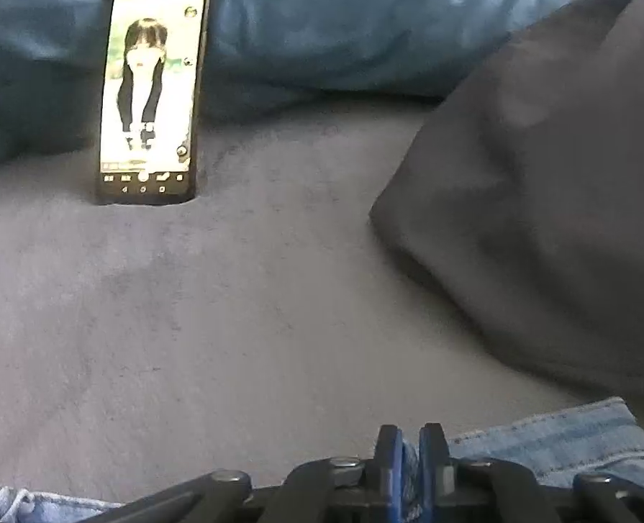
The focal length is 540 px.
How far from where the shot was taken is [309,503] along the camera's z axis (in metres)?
0.08

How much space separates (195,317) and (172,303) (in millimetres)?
19

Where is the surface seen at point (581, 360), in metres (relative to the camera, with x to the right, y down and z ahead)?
(0.121, 0.044, 0.226)

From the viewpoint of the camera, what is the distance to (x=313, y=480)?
0.09 meters

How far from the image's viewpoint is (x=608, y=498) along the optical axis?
0.08 m

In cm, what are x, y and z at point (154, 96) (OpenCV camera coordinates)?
(-12.0, -11.9, 35.6)

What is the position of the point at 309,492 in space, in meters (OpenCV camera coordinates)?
(-0.003, 0.039, 0.086)

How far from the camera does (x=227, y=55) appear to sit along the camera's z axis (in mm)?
409

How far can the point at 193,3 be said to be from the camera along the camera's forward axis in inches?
13.50

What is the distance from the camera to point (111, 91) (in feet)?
1.16

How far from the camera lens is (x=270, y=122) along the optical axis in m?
0.46

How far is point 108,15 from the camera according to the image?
0.35 meters

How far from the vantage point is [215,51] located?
15.83 inches
